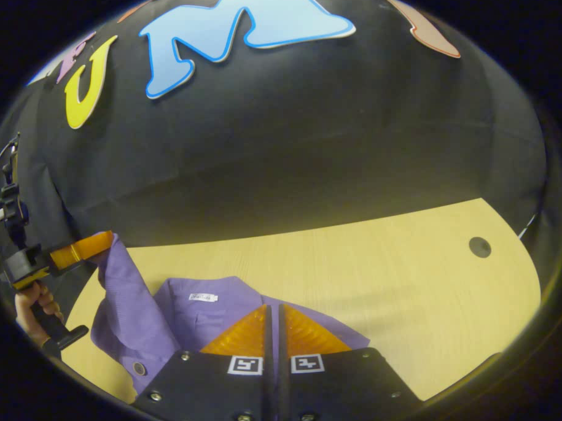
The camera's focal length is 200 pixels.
Prompt: Check whether the distance from the camera to the surface at (264, 181) exceeds 500 mm. Format: JSON
Response: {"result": false}

Prompt: What distance is the surface at (265, 265) from the camera at? Answer in millimetres. Roughly is fine. Format: JSON
Response: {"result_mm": 331}

Prompt: Not the pixel distance, the real one: how far is the surface at (264, 181) from the surface at (317, 196)? Answer in millimetres. Roughly is fine. Format: JSON
Response: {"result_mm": 91}

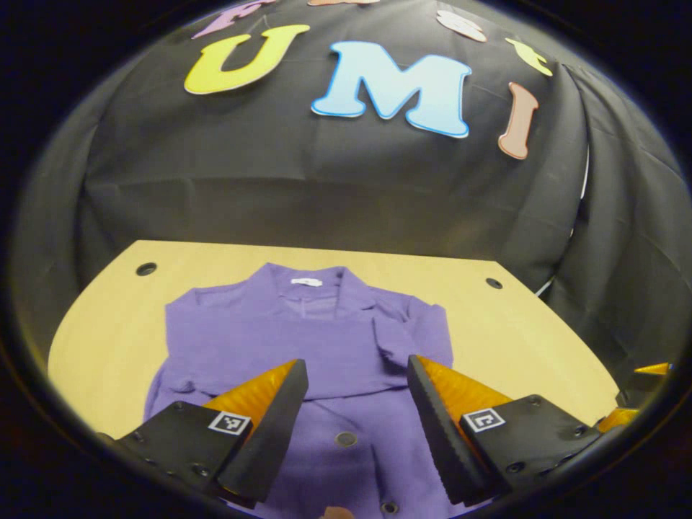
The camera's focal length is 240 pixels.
Prompt: Check whether the distance from the camera to the surface at (207, 187) exceeds 960 mm. Format: JSON
Response: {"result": false}

Prompt: What distance is the surface at (293, 207) from the camera at? Answer in millimetres. Roughly is fine. Format: JSON
Response: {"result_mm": 550}

Prompt: Not the pixel distance, the real one: how far is the surface at (331, 121) from the surface at (506, 123)? Answer in millimetres. Roughly is fine. Format: JSON
Response: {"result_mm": 506}

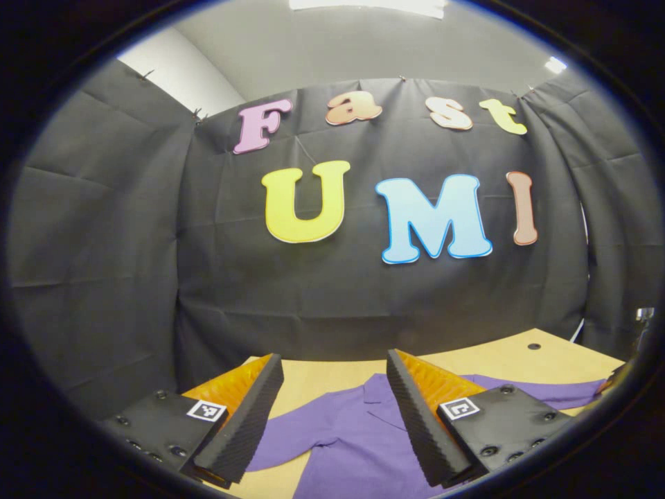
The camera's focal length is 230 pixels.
Prompt: Check whether the distance from the camera to the surface at (260, 273) exceeds 530 mm. Format: JSON
Response: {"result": true}

Prompt: What distance is the surface at (244, 152) from the camera at? Answer in millimetres. Roughly is fine. Format: JSON
Response: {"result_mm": 974}

Prompt: Not the pixel distance, the real one: how far is the surface at (150, 247) from the surface at (352, 213)? Answer in millimetres. Roughly is fine. Format: JSON
Response: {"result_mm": 933}

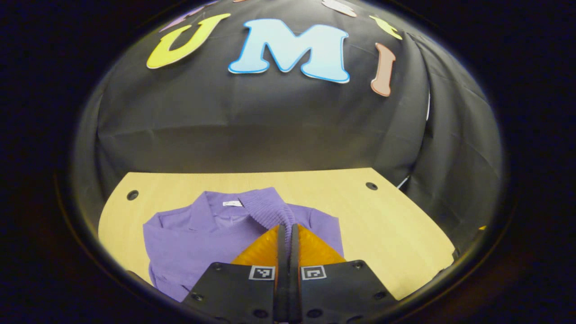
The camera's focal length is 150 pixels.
Prompt: Check whether the distance from the camera to the surface at (341, 65) exceeds 200 mm. Format: JSON
Response: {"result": true}

Prompt: What distance is the surface at (261, 108) from the camera at? Answer in millimetres. Roughly is fine. Format: JSON
Response: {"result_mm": 403}

Prompt: Not the pixel distance, the real one: how far is the surface at (388, 215) from the surface at (207, 222)? Answer in millimetres. Roughly is fine. Format: JSON
Response: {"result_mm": 519}

